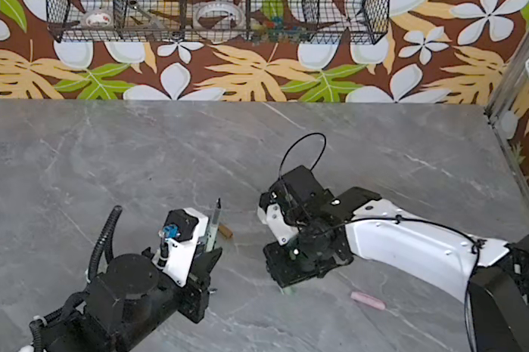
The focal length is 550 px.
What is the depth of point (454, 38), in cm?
112.2
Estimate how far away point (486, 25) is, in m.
1.100
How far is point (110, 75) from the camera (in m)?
1.199
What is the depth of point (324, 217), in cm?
69.4
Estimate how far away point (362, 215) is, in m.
0.650
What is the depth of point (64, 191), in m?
1.100
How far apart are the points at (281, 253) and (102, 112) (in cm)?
57.8
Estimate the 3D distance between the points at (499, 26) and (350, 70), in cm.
29.5
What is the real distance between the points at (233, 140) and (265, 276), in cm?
31.9
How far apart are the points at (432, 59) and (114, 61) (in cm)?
67.0
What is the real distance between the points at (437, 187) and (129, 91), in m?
0.683
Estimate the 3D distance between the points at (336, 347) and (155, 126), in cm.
59.3
